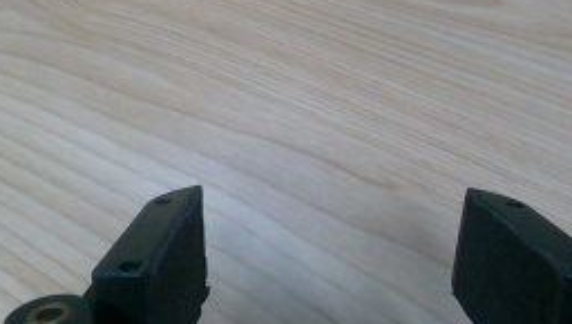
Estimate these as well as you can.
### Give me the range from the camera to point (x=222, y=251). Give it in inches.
5.2 inches

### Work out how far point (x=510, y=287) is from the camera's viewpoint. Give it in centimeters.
7.7 centimeters

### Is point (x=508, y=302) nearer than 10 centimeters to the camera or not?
yes

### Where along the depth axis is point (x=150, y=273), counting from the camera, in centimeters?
6.7 centimeters

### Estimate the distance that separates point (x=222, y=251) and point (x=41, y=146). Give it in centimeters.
7.0 centimeters

